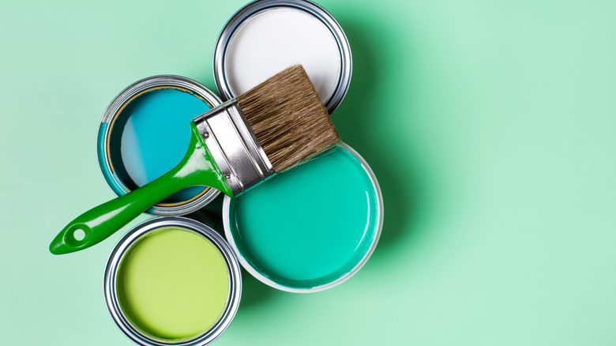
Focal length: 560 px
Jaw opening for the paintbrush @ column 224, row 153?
62 mm
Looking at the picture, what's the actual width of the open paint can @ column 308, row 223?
125 mm
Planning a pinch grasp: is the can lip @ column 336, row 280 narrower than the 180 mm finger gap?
Yep
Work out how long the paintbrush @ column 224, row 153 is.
222 mm
